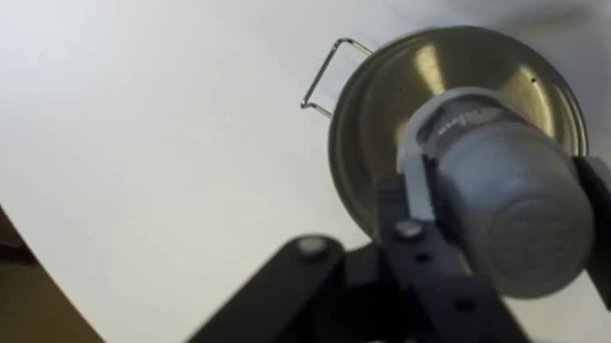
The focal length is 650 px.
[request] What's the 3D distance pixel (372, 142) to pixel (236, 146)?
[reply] 7.9 cm
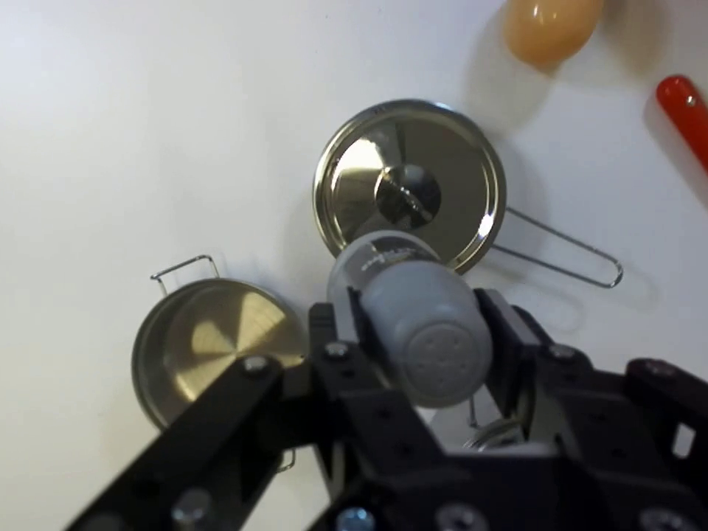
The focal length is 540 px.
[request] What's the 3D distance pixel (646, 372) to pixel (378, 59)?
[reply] 23.6 cm
